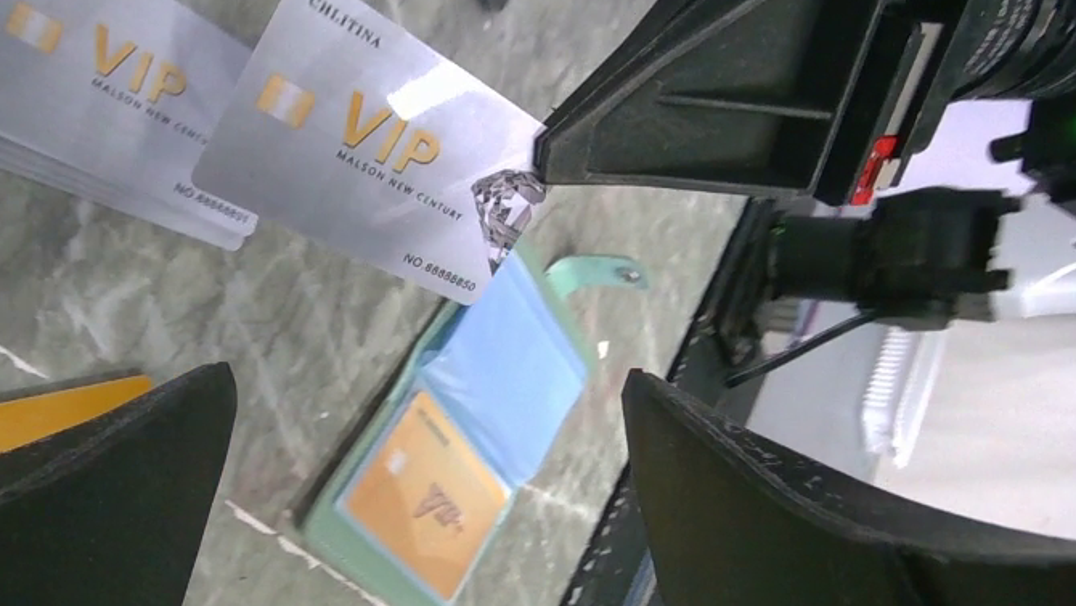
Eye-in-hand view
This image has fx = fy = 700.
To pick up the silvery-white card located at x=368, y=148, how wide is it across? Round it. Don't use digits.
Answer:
Five centimetres.
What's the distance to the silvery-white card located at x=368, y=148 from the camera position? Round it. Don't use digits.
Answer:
Sixteen centimetres.
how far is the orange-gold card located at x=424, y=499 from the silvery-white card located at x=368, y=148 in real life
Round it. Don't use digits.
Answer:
Seventeen centimetres.
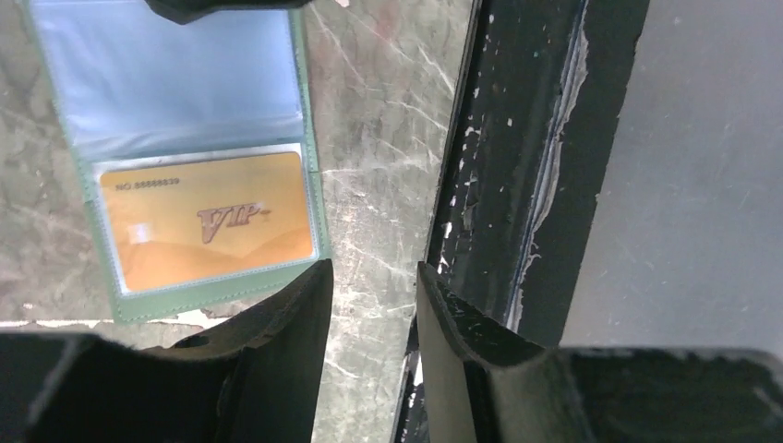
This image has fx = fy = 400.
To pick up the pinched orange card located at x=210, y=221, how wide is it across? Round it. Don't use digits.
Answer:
Six centimetres.
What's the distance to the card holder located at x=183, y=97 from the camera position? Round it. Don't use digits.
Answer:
Seventeen centimetres.
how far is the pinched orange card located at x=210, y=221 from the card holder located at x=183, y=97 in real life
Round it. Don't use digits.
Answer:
Six centimetres.
